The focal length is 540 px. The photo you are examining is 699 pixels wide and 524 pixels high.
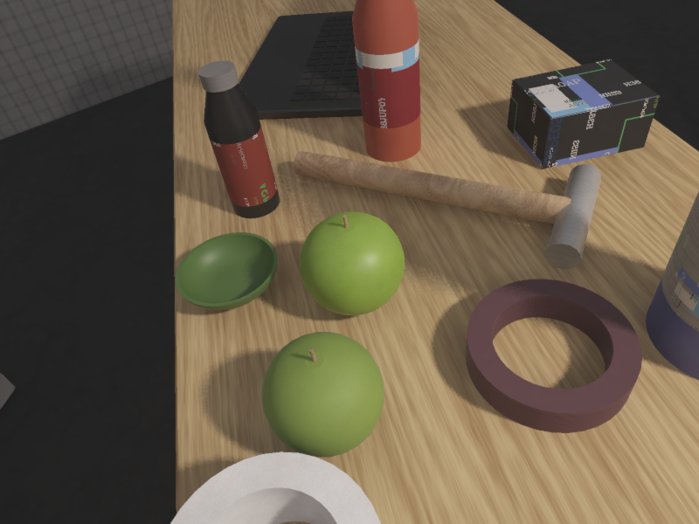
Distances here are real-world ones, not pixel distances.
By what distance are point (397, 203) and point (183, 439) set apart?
281 millimetres

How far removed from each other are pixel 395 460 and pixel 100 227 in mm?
1933

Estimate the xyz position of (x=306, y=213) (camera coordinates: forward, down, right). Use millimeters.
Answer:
(516, -47, -42)

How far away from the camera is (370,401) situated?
1.009 feet

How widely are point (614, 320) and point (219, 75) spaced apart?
34.6cm

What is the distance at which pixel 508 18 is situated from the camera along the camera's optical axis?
78.5cm

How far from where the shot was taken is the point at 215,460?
1.136 feet

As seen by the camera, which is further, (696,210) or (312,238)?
(312,238)

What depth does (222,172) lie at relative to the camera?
492 millimetres

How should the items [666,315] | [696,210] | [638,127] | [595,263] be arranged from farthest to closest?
[638,127]
[595,263]
[666,315]
[696,210]

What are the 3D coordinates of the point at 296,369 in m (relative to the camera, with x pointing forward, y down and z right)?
(0.306, 0.062, -0.030)

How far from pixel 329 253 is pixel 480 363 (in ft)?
0.410

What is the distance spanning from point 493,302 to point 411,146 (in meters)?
0.231

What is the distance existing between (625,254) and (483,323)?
0.498ft

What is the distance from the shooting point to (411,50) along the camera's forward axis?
48.7cm

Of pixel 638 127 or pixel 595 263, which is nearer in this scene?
pixel 595 263

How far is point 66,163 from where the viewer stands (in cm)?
235.3

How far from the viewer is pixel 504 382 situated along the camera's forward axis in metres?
0.335

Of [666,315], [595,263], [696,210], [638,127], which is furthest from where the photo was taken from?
[638,127]

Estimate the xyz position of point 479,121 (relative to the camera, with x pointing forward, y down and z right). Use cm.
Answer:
(59.6, -15.6, 14.5)

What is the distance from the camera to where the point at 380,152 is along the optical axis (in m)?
0.557

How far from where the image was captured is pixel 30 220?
2.078 meters

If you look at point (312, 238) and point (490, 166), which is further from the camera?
point (490, 166)
